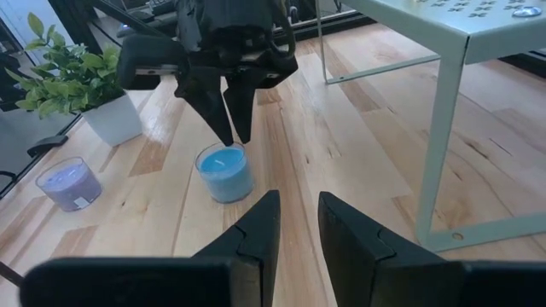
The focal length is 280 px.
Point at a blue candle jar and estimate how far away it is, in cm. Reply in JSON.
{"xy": [223, 165], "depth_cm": 27.5}
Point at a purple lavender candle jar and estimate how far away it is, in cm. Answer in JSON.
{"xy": [66, 182], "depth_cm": 31.5}
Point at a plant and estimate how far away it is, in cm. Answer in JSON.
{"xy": [77, 86], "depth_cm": 33.8}
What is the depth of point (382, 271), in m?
0.055
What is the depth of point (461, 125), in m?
0.308
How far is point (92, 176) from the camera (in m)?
0.337
